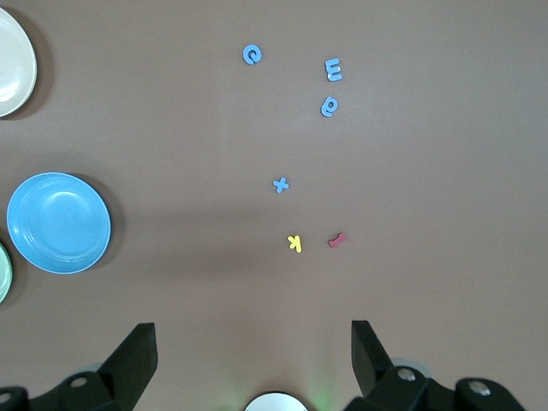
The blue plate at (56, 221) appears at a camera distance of 64.3cm.
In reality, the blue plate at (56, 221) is 19.5cm wide.
